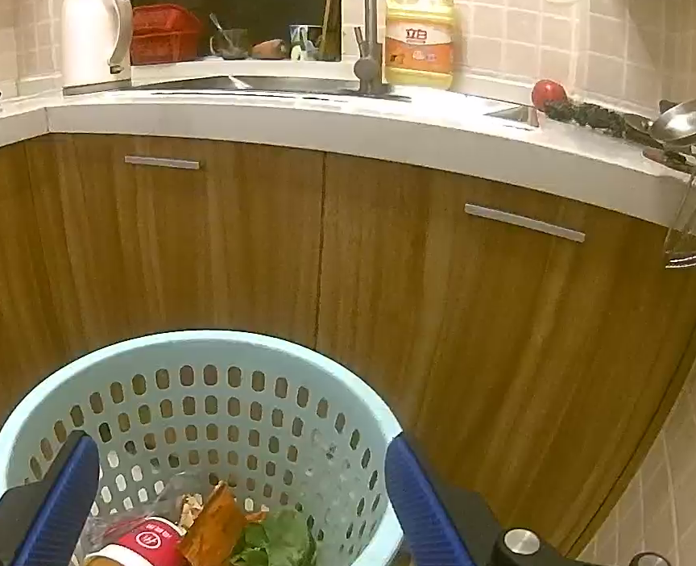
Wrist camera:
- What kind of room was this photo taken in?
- It was taken in a kitchen.
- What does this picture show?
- A pale blue basket with holes in its sides holds scraps and packaging in front of wooden cabinets, with a sink, a yellow bottle and a white kettle on the counter above.
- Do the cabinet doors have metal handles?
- Yes, the cabinet doors have metal bar handles.
- what is distance of the spot at (151, 292) to the camera
I need it in centimetres. Round it.
- About 79 cm.
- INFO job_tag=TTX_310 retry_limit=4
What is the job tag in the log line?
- TTX_310
- Verify: the red cup seen at (144, 543) has smaller depth from the camera than the spot at (47, 54).
- Yep.
